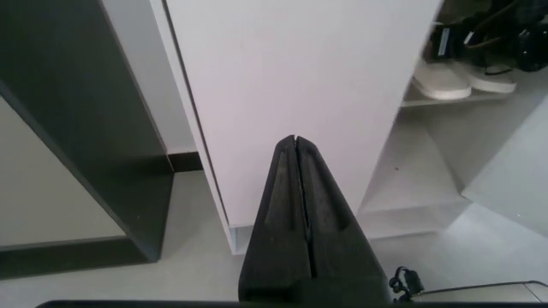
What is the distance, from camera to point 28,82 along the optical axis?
1.051 ft

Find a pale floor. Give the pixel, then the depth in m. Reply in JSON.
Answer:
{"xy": [197, 239], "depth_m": 0.680}

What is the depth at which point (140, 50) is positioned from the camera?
0.56 metres

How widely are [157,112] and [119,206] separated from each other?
0.26m

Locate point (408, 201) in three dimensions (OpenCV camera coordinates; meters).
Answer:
(0.276, 0.089, 0.571)

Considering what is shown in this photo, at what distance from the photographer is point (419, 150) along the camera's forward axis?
25.73 inches

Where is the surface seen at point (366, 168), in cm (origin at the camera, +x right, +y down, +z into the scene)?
(15.4, 1.8, 46.1)

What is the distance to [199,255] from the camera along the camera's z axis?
655 mm

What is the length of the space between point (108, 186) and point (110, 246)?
0.23 metres

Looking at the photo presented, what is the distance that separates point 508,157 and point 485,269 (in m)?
0.31

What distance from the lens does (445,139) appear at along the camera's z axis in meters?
0.61

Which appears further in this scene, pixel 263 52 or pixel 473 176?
pixel 473 176

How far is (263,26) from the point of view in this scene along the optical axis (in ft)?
0.91

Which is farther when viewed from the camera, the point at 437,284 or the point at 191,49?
the point at 437,284

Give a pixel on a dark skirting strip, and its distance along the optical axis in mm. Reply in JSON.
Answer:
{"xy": [185, 161], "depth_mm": 801}

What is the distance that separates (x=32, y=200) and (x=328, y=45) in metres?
0.49

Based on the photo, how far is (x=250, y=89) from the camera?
32.9 cm

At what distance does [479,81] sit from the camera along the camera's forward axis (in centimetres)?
42.8

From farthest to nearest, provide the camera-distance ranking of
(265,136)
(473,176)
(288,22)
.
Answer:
(473,176), (265,136), (288,22)
